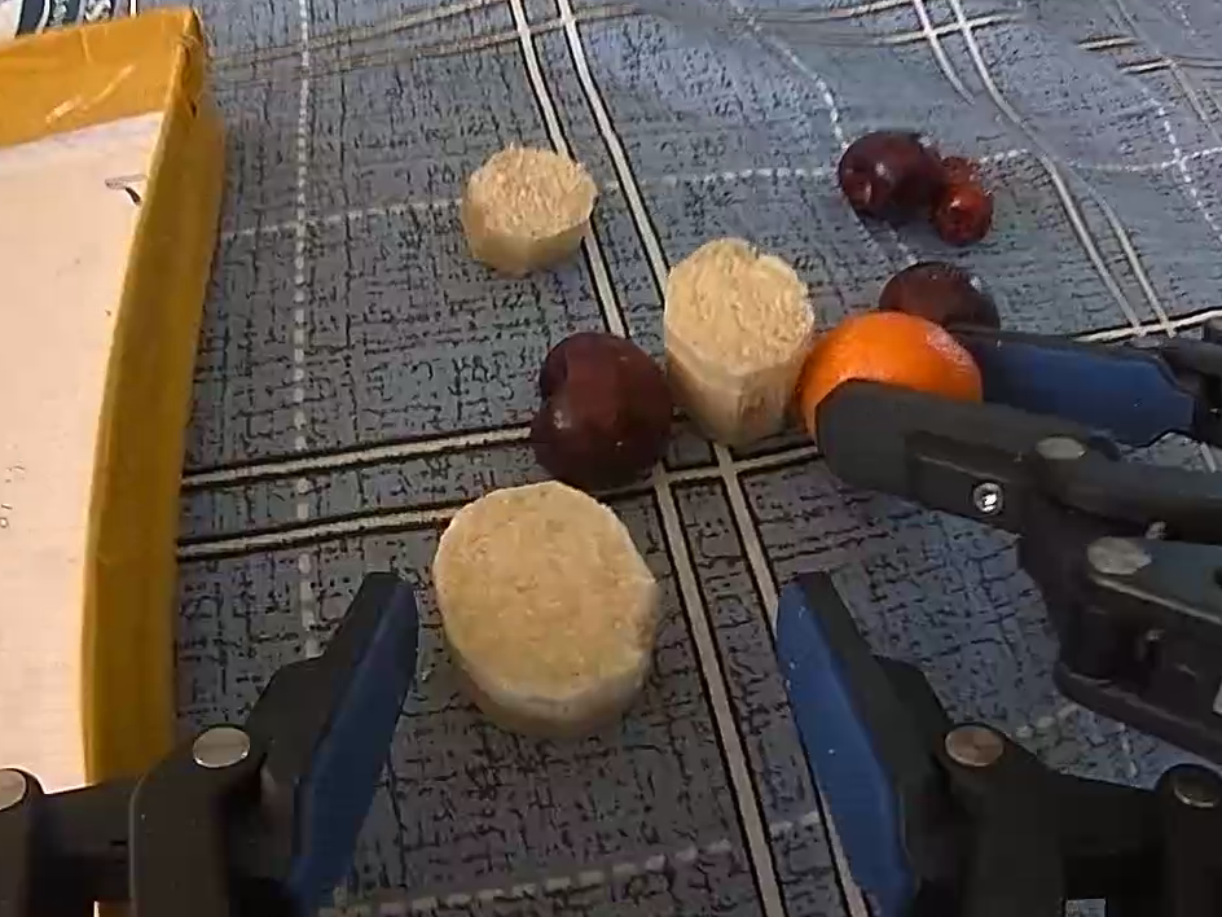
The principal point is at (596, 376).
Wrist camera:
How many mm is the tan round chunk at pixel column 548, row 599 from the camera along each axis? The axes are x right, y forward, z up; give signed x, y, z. -7, 114, -32
